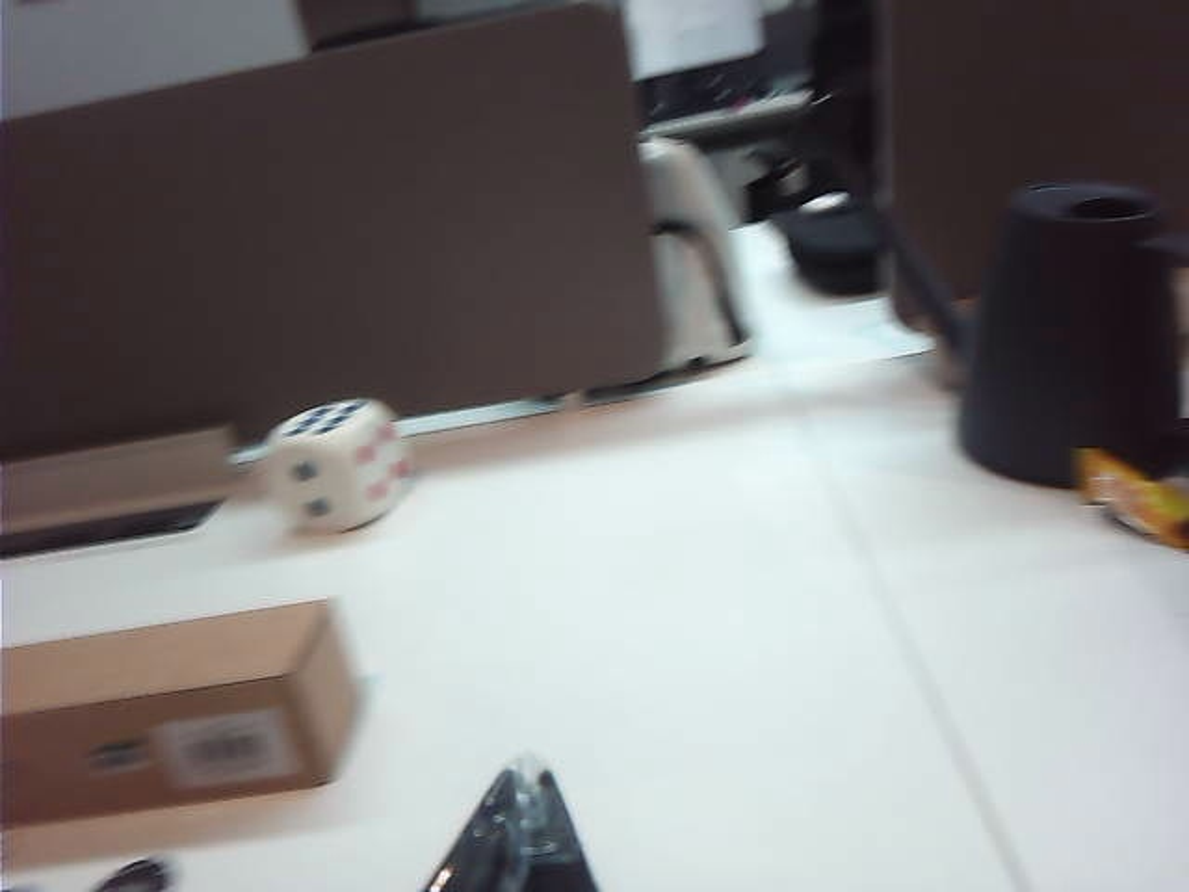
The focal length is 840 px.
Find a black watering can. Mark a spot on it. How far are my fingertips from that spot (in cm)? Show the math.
Where the fingertips would meet: at (526, 772), depth ≈ 9.6 cm
Black watering can: at (1067, 348), depth ≈ 51.5 cm
Forward = object depth - fingertip depth = 51.5 - 9.6 = 41.9 cm
Right of the fingertips ≈ 28.9 cm
Down from the fingertips ≈ -9.5 cm
Total distance = sqrt(forward^2 + right^2 + down^2) = sqrt(41.9^2 + 28.9^2 + (-9.5)^2) = 51.8 cm
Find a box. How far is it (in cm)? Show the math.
Pixel: (216, 707)
Edges: (161, 624), (185, 801)
Apparent span = sqrt((185 - 161)^2 + (801 - 624)^2) = 179 px
True span ≈ 9.0 cm
Depth = focal length * true span / apparent span = 840 * 9.0 / 179 = 42.2 cm
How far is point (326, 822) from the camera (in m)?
0.395
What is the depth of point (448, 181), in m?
0.720
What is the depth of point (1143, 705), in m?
0.373
